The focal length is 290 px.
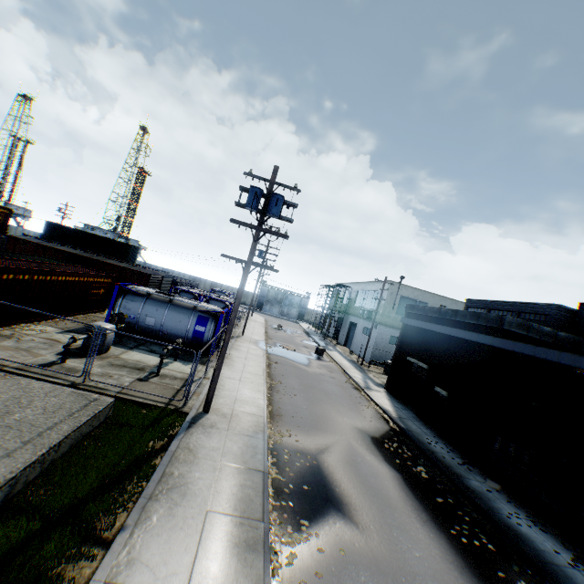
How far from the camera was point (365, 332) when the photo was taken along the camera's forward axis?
37.5 m

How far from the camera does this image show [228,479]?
7918 mm

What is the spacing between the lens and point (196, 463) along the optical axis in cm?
821

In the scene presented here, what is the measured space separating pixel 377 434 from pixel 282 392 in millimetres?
5385

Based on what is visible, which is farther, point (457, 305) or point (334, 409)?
point (457, 305)

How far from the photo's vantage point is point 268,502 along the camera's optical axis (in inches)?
295

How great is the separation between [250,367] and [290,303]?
4864 cm

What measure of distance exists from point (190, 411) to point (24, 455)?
5355mm

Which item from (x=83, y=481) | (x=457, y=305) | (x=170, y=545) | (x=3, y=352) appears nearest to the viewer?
(x=170, y=545)

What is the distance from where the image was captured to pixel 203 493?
717cm

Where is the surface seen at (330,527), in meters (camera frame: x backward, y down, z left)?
(-7.50, 6.06, -1.00)

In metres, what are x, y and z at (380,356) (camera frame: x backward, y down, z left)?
(-33.81, 7.45, -10.30)

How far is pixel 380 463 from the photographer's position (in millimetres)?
11641

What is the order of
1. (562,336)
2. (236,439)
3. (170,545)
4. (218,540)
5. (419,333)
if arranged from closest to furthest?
1. (170,545)
2. (218,540)
3. (236,439)
4. (562,336)
5. (419,333)

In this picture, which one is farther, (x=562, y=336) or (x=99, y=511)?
(x=562, y=336)

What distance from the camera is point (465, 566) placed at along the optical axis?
24.6 ft

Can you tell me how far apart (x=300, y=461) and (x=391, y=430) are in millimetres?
7553

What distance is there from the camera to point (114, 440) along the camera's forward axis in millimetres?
8266

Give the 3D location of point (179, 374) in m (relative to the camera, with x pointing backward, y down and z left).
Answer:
(-14.38, 4.07, 5.55)

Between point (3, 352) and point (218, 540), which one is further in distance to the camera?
point (3, 352)

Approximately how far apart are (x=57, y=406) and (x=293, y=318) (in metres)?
60.1

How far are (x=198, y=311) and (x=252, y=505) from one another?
13521 mm

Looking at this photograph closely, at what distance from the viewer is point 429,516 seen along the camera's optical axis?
9102 millimetres
